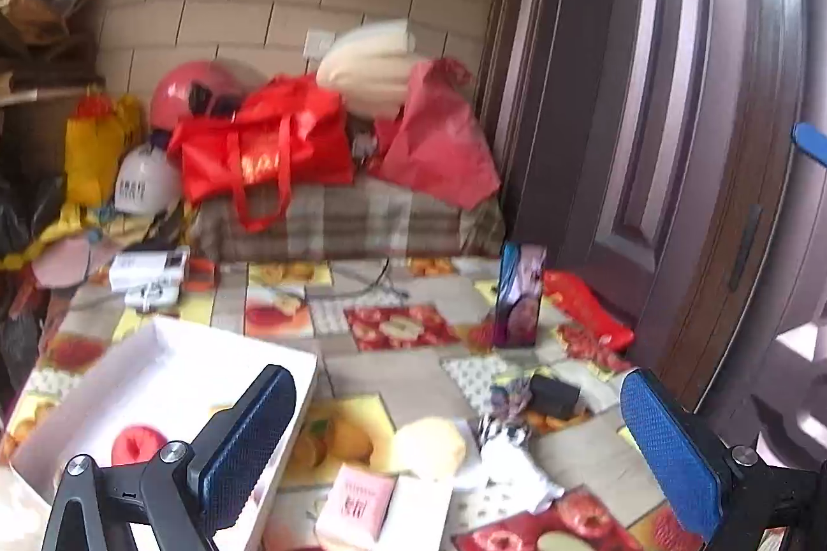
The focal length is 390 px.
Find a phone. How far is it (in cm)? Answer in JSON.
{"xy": [519, 296], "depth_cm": 59.5}
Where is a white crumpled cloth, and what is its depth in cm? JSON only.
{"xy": [508, 459], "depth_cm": 35.4}
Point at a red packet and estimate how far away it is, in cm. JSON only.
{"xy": [588, 309], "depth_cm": 96.3}
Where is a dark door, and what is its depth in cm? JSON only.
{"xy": [687, 102], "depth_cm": 71.7}
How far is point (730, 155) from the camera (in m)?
0.54
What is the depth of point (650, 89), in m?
0.80
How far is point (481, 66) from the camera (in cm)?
114.1
